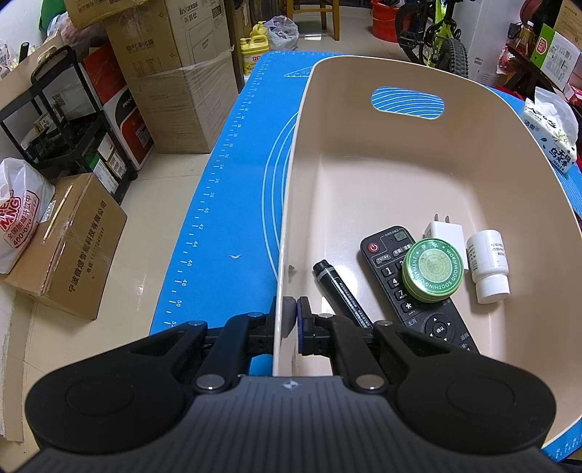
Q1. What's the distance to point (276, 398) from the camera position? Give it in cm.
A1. 5.4

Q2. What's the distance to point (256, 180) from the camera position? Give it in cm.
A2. 28.5

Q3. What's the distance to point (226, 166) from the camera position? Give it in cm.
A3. 29.8

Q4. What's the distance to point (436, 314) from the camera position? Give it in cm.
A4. 18.5

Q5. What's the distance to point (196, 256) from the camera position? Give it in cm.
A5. 24.2

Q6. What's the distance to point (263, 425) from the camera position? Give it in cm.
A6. 4.6

